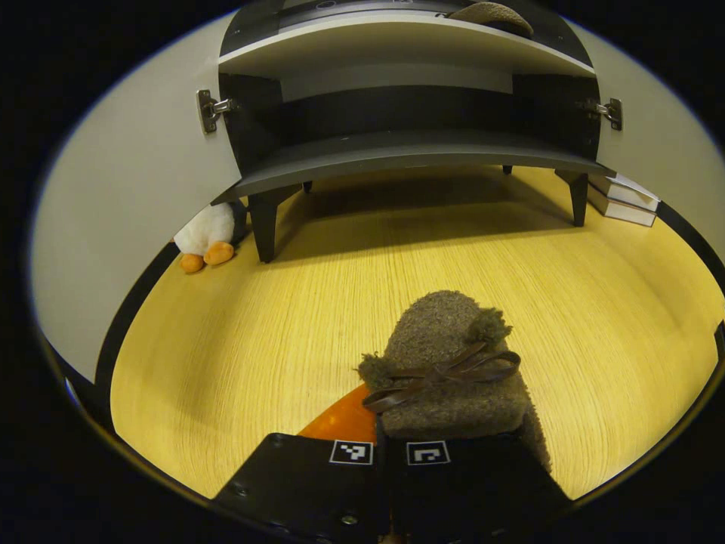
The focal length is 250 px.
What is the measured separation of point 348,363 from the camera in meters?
0.179

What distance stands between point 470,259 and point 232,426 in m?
0.300

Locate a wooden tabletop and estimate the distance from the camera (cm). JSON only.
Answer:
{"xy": [280, 325], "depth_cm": 22.1}

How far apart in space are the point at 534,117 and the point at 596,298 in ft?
1.199

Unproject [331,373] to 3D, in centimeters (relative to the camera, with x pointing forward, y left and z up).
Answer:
(17.4, 2.7, -9.0)

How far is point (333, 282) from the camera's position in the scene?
254 millimetres

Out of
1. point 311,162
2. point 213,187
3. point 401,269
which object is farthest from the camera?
point 401,269

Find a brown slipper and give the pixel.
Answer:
[450,363]

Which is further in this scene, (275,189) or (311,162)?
(275,189)

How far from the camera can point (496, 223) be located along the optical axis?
0.282 metres

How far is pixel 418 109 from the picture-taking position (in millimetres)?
341

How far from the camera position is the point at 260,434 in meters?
0.137

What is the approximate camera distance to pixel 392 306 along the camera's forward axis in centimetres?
21.4

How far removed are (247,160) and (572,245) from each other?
0.422 metres

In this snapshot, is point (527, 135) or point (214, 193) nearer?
point (214, 193)

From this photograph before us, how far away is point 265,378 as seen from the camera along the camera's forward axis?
0.179m

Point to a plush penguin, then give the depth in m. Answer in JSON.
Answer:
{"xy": [205, 234], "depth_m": 0.312}

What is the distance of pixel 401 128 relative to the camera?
356mm

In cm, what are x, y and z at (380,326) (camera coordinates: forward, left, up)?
(20.1, -1.4, -5.2)

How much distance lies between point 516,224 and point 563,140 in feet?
0.612

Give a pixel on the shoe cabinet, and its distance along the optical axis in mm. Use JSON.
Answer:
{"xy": [401, 155], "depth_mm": 186}
